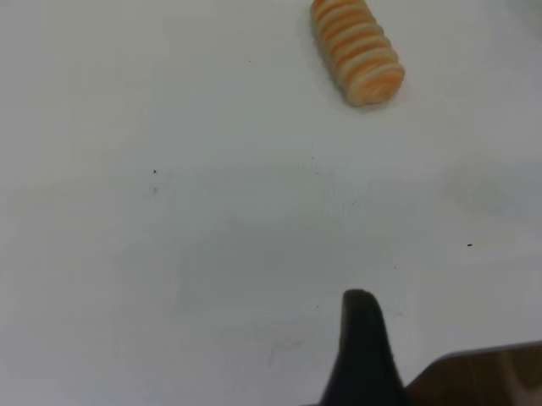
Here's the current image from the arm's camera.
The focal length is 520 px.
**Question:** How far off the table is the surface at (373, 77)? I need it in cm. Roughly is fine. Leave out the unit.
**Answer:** 4

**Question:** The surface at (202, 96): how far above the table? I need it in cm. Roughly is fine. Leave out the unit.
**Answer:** 0

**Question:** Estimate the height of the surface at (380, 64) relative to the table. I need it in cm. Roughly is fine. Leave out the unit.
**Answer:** 4

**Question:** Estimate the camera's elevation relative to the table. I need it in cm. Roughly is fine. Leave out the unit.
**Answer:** 43

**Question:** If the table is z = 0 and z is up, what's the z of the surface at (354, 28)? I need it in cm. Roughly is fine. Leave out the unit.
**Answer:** 4

